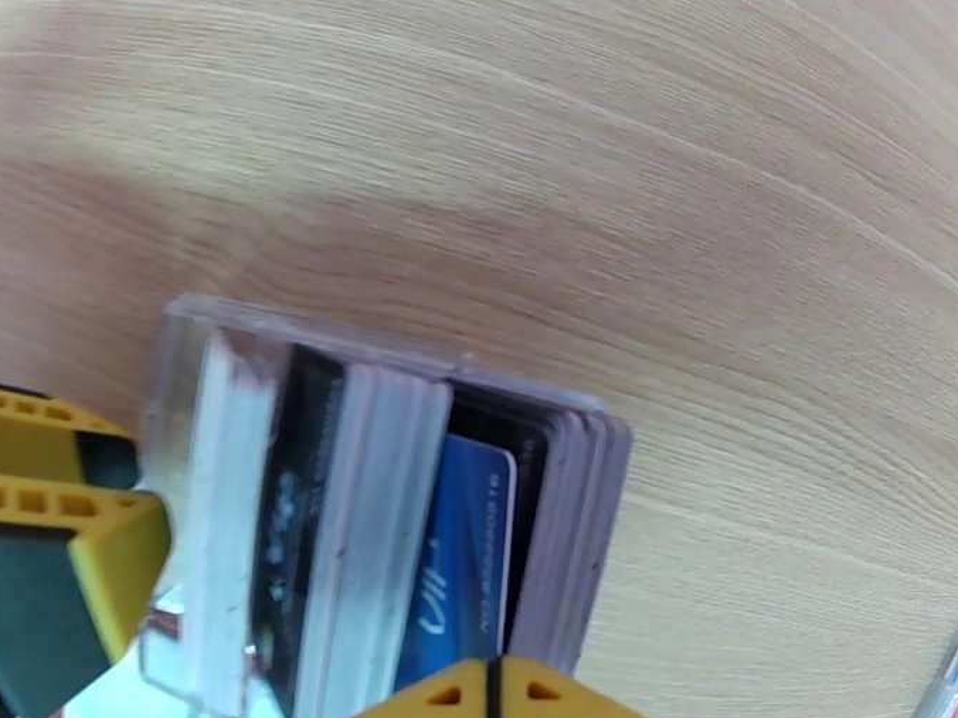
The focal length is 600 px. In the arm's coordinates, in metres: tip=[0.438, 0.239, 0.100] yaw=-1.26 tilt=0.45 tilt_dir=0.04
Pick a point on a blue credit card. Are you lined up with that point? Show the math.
Blue credit card: at (458, 611)
Going straight down, the gripper lands at: (491, 650)
Gap right in the picture ≈ -0.005 m
Gap up in the picture ≈ 0.006 m
Picture right, in the arm's axes = (cos(yaw), sin(yaw)) = (cos(-1.26), sin(-1.26)) = (0.306, -0.952)
Picture up, in the arm's axes = (-sin(yaw), cos(yaw)) = (0.952, 0.306)
Move = gap right × picture right + gap up × picture up = -0.005 × (0.306, -0.952) + 0.006 × (0.952, 0.306) = (0.004, 0.007) m
New position = tip + move = (0.438, 0.239) + (0.004, 0.007) = (0.442, 0.246) m
Length of the move = √(0.004² + 0.007²) = 0.008 m
Lined up (within 0.02 m)? 0.008 < 0.02, so yes
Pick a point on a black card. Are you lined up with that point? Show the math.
Black card: at (303, 432)
Going straight down, the gripper lands at: (491, 650)
Gap right in the picture ≈ -0.035 m
Gap up in the picture ≈ 0.039 m
Picture right, in the arm's axes = (cos(yaw), sin(yaw)) = (cos(-1.26), sin(-1.26)) = (0.306, -0.952)
Picture up, in the arm's axes = (-sin(yaw), cos(yaw)) = (0.952, 0.306)
Move = gap right × picture right + gap up × picture up = -0.035 × (0.306, -0.952) + 0.039 × (0.952, 0.306) = (0.026, 0.045) m
New position = tip + move = (0.438, 0.239) + (0.026, 0.045) = (0.464, 0.284) m
Length of the move = √(0.026² + 0.045²) = 0.052 m
Lined up (within 0.02 m)? 0.052 ≥ 0.02, so no
